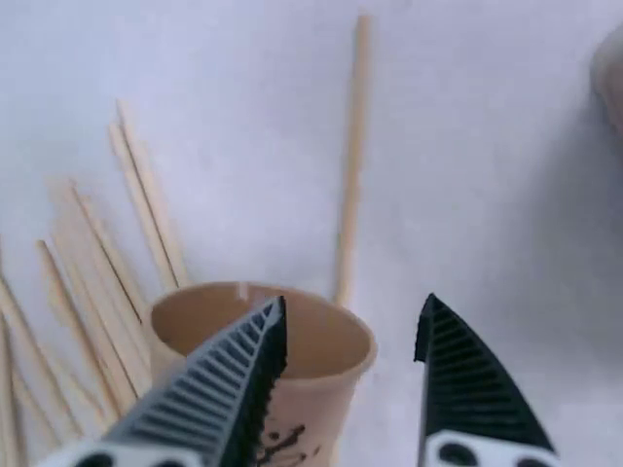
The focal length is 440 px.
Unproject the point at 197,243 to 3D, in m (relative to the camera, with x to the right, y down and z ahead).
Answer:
(-0.053, 0.004, 0.200)

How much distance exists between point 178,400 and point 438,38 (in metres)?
0.15

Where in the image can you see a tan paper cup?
(321, 400)

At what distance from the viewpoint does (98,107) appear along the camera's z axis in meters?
0.20

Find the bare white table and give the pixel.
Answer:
(505, 145)

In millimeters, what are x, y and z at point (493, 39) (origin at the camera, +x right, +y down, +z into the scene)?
(68, -74, 165)

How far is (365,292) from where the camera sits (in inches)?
7.36

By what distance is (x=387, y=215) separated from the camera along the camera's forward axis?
0.18 metres

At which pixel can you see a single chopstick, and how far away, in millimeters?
(353, 145), 179 millimeters

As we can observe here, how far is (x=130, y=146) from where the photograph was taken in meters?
0.20

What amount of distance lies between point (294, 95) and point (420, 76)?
0.05m

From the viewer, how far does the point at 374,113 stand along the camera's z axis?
0.18m

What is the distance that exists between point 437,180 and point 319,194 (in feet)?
0.16

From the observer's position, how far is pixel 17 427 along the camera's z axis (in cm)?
23.8

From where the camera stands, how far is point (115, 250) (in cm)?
21.0

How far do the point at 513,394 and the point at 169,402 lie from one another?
0.07m

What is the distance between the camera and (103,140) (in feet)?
0.67
